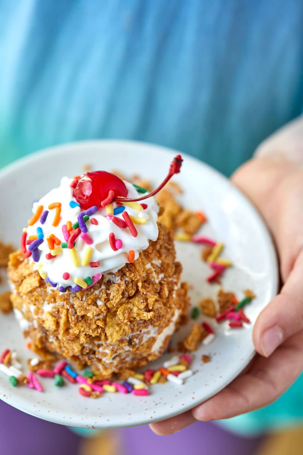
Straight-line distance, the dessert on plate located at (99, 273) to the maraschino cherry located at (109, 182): 1.5 in.
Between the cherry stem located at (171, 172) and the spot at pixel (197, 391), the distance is 3.6 in.
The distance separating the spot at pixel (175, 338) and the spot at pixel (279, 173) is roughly 4.3 in.
